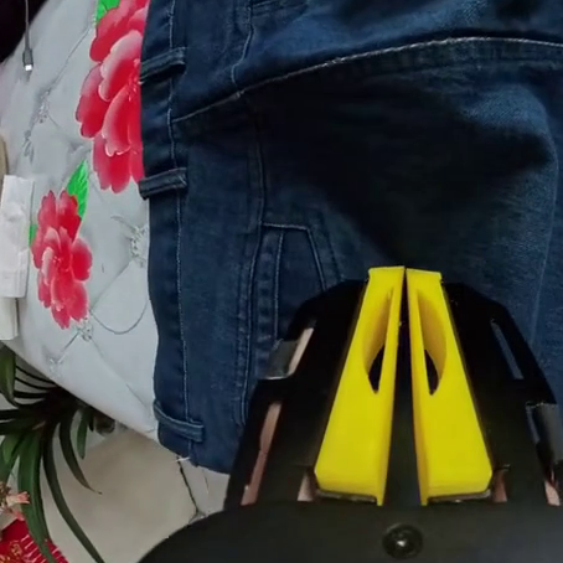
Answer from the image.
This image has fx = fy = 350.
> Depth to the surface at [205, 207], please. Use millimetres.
The camera is 232 millimetres from the surface at [205, 207].
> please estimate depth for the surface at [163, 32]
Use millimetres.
The camera is 225 millimetres from the surface at [163, 32].
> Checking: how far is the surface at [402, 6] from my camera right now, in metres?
Looks like 0.130 metres.
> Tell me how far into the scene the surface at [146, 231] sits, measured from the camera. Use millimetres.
It's about 286 millimetres away.
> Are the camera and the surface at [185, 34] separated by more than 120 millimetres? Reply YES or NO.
YES
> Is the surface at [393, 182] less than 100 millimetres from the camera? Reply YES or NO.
NO
